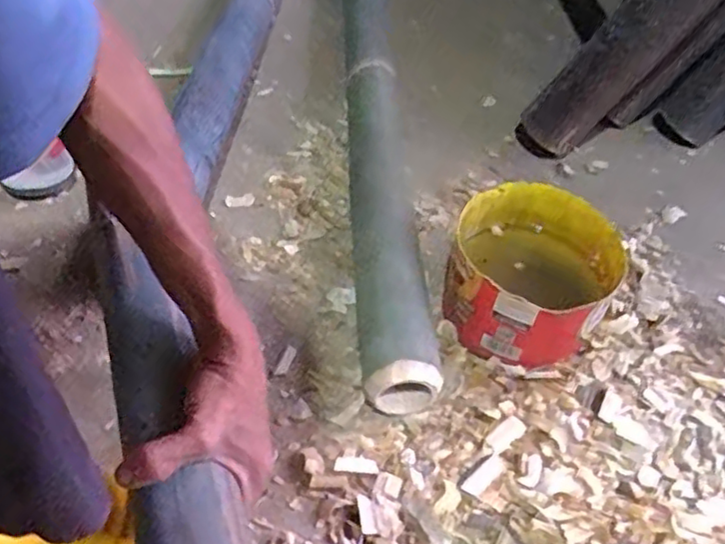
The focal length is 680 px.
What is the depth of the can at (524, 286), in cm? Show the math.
Endpoints: (527, 181), (527, 369)
Actual span ~ 17.9 cm
Span in pixels = 369 - 181 = 188 px
Depth = focal length * actual span / span in pixels = 680 * 17.9 / 188 = 64.7 cm
